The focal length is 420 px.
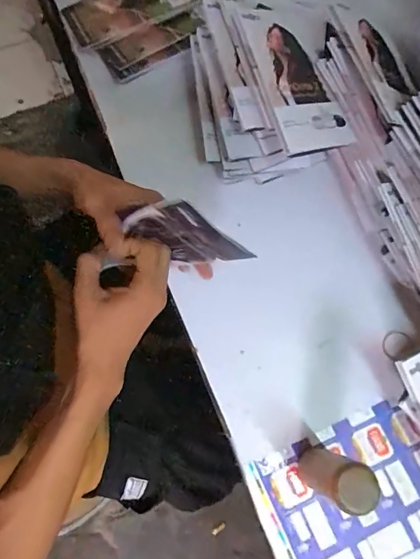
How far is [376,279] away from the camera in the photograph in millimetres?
518

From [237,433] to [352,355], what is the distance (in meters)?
0.16

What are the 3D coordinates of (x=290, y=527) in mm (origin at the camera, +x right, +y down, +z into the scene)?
(81, 249, 441)

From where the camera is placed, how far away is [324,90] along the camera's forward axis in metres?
0.51

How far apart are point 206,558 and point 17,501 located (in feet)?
3.04

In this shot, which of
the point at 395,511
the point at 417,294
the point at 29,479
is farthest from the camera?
the point at 417,294

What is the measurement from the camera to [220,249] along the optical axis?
0.38 meters

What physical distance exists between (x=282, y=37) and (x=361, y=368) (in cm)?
38.9

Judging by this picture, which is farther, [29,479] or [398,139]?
[398,139]

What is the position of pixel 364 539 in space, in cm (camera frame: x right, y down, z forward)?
(15.4, 26.1, 44.3)

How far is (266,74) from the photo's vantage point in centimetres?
46.9

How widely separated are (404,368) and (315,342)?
3.96 inches

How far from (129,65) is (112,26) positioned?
7.4cm

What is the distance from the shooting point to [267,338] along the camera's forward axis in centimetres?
49.8

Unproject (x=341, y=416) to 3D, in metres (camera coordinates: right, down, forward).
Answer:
(0.142, 0.148, 0.474)

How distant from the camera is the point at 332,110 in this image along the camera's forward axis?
1.634ft

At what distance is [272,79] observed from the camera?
0.47m

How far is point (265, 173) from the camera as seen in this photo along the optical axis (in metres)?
0.53

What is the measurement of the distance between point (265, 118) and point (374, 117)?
118 millimetres

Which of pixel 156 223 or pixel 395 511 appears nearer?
pixel 156 223

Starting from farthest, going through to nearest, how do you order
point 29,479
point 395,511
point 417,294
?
point 417,294 > point 395,511 > point 29,479

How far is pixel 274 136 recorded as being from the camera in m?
0.48
